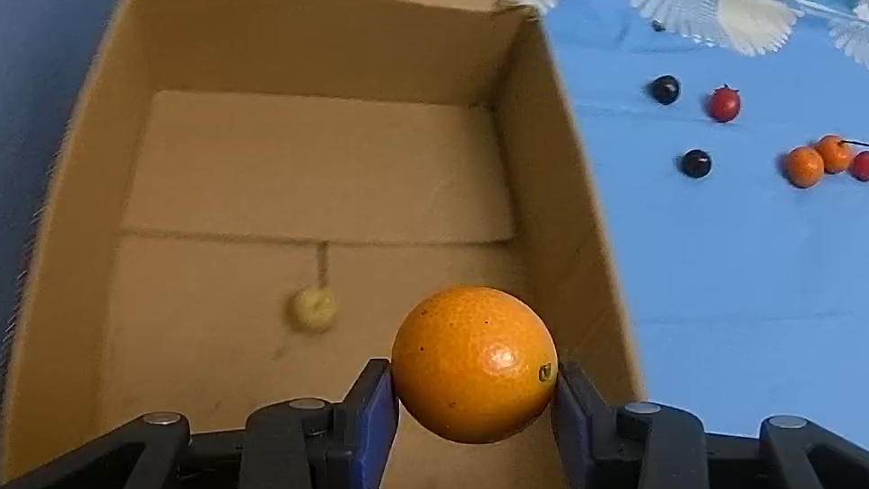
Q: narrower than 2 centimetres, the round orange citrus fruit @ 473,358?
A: Nope.
